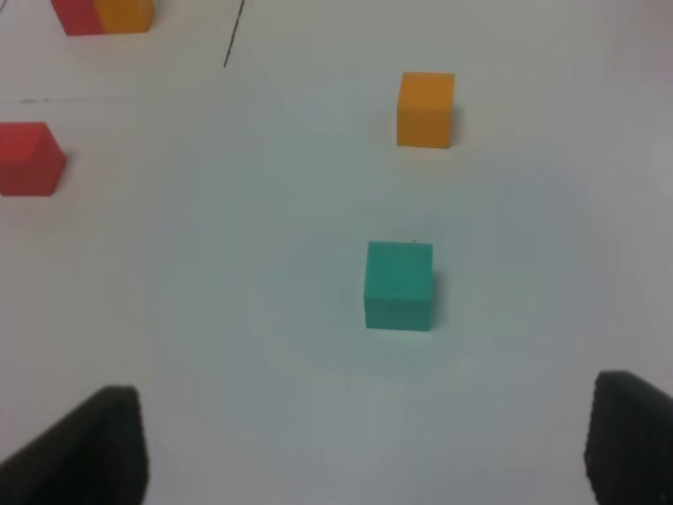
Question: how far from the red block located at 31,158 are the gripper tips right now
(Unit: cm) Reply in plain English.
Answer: The red block located at 31,158 sits 43.9 centimeters from the gripper's fingertips.

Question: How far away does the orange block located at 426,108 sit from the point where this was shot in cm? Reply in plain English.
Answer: The estimated depth of the orange block located at 426,108 from the camera is 47.5 centimeters.

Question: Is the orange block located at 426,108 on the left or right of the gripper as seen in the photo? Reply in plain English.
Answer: Compared with the jaws, the orange block located at 426,108 is off to the right.

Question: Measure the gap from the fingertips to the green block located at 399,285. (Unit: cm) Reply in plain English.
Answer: Measured at the fingertips, my distance to the green block located at 399,285 is 27.0 centimeters.

